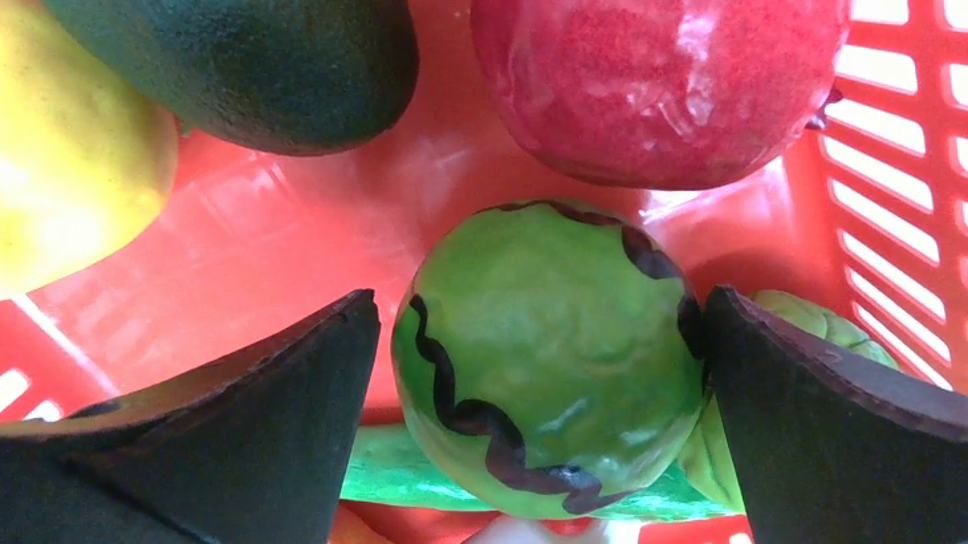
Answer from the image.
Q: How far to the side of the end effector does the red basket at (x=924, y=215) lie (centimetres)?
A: 8.7 to the right
